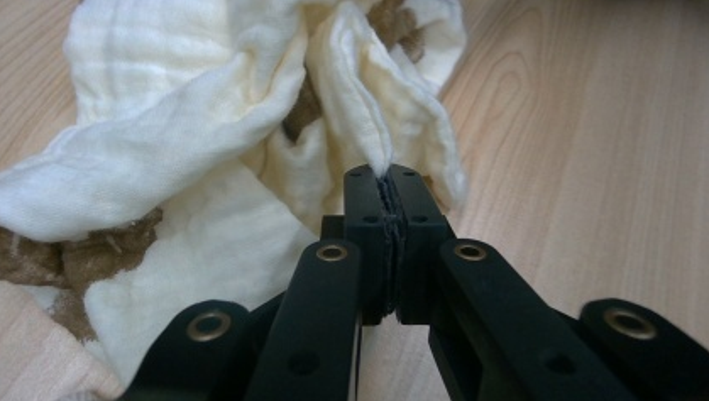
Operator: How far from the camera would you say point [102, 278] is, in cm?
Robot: 9.1 centimeters
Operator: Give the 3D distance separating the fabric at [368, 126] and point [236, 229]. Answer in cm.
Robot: 4.8 centimeters
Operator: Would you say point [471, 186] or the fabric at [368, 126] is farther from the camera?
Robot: point [471, 186]
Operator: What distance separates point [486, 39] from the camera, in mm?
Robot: 176 millimeters
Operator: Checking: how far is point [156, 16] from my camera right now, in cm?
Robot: 10.2 centimeters
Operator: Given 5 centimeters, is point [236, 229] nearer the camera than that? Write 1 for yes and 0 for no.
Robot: 0
